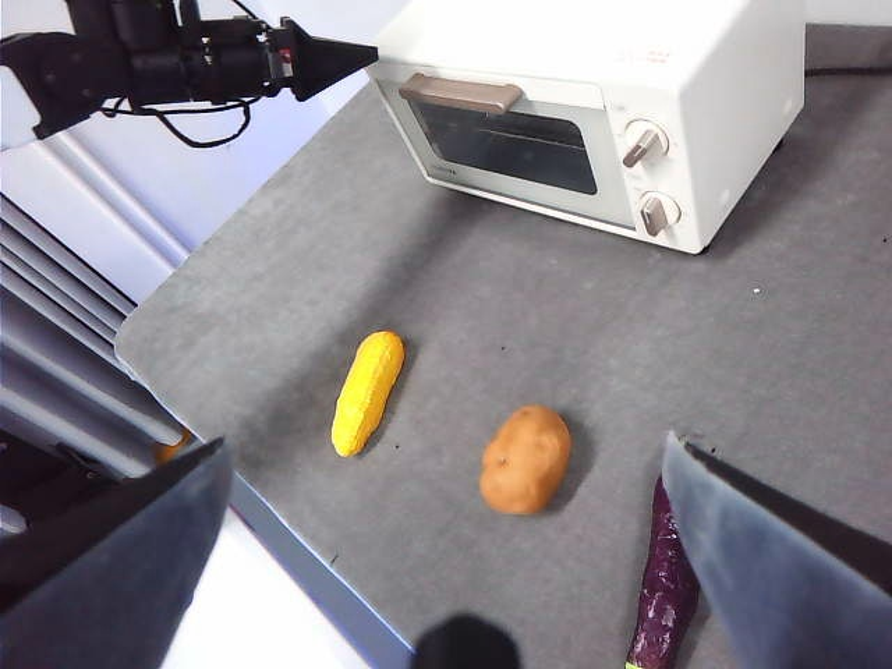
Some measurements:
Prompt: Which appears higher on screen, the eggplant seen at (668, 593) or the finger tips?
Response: The finger tips

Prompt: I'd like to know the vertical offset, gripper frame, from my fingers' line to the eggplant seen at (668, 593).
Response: Down by 23.2cm

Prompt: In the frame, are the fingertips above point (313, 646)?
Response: Yes

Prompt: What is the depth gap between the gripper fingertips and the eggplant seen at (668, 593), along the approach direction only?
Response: 20.4cm

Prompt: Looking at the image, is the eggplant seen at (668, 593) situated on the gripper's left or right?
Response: Right

